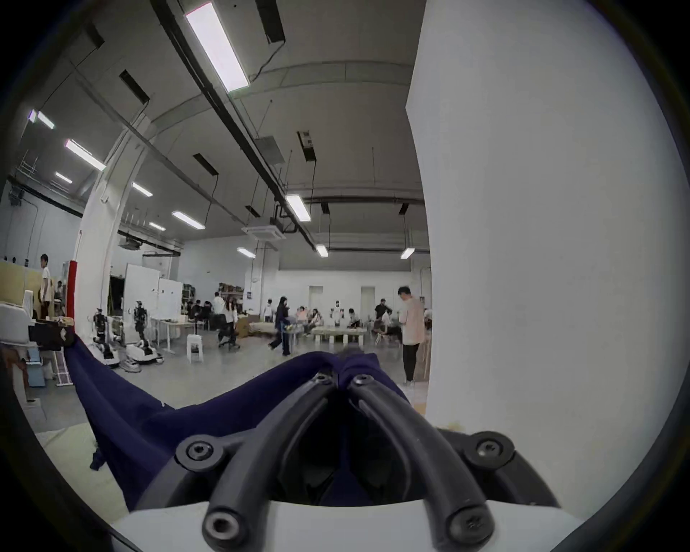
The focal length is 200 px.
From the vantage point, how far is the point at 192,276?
28.572 ft

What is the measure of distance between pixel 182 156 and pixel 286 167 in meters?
3.396

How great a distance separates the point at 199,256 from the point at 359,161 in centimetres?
901.7

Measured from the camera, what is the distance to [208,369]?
3.053 metres

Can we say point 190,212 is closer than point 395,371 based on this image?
No

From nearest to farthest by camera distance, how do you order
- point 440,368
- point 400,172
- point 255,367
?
point 440,368 → point 255,367 → point 400,172

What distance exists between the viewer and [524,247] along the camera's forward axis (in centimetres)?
40.2

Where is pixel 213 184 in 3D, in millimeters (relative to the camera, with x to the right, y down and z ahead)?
(-4691, -3284, 5825)

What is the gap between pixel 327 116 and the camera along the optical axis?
3689 mm

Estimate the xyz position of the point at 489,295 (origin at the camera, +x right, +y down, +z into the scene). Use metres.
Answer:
(0.485, 0.064, 0.578)

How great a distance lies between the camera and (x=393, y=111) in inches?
136.45

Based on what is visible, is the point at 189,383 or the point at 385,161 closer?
the point at 189,383

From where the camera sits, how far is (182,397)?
1.815m

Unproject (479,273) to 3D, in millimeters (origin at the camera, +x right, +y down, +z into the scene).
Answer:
(493, -12, 647)

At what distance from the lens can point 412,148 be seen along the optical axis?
180.67 inches

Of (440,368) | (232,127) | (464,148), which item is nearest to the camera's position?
(464,148)

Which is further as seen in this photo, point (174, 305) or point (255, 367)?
point (174, 305)

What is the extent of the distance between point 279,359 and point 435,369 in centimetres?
438.8

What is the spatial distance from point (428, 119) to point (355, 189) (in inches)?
226.34

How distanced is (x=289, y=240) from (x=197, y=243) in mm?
5374

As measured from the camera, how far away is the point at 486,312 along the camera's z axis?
58.5 cm

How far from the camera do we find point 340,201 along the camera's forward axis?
4.452 meters

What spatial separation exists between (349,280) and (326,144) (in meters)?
5.402
